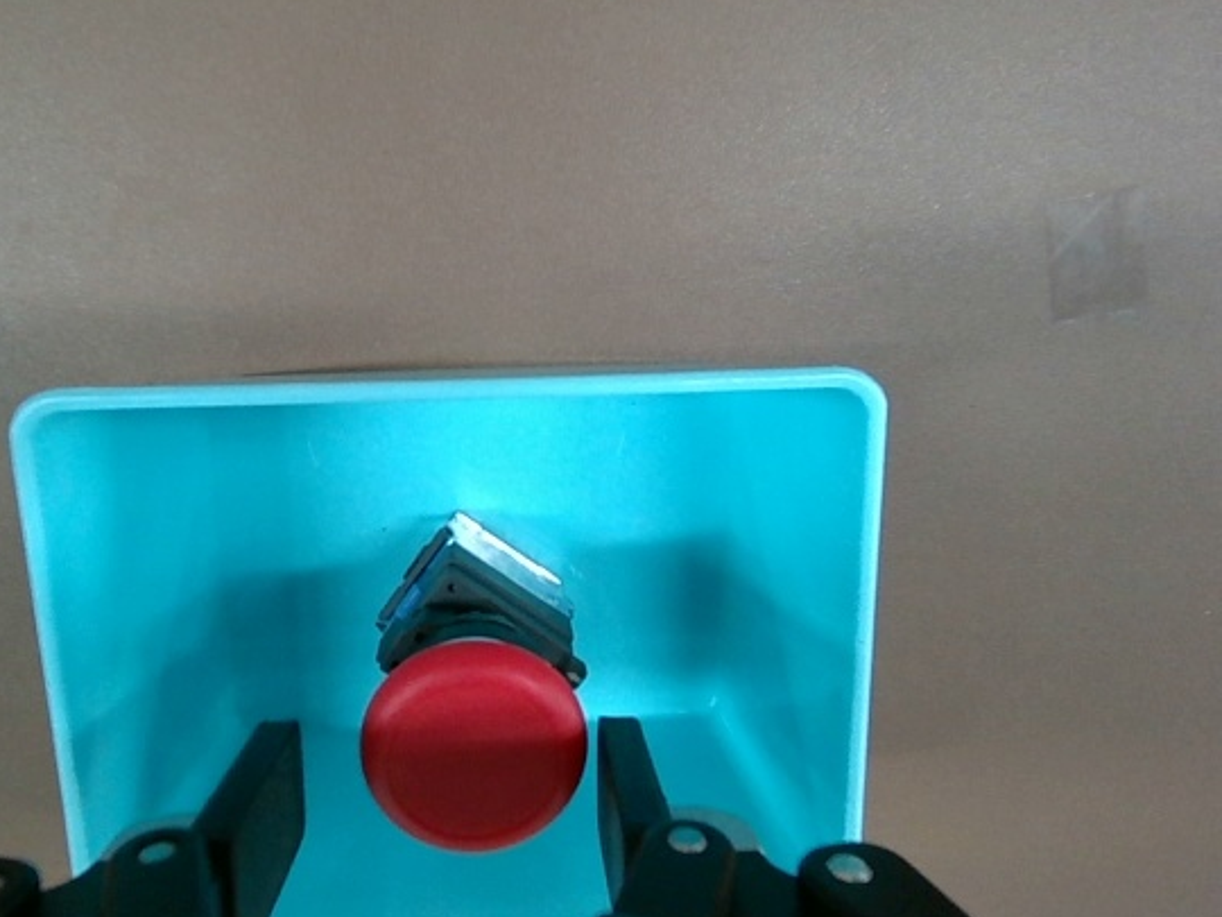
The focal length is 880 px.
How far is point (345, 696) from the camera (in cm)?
22.5
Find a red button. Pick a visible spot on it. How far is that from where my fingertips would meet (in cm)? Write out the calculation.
Where the fingertips would meet: pixel (449, 765), depth ≈ 16.4 cm
Red button: pixel (476, 734), depth ≈ 14.5 cm
Ahead = object depth - fingertip depth = 14.5 - 16.4 = -1.9 cm
Right of the fingertips ≈ 0.6 cm
Down from the fingertips ≈ -1.2 cm
Total distance = sqrt(ahead^2 + right^2 + down^2) = sqrt((-1.9)^2 + 0.6^2 + (-1.2)^2) = 2.3 cm
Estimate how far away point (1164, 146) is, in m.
0.207
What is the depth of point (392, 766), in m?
0.146
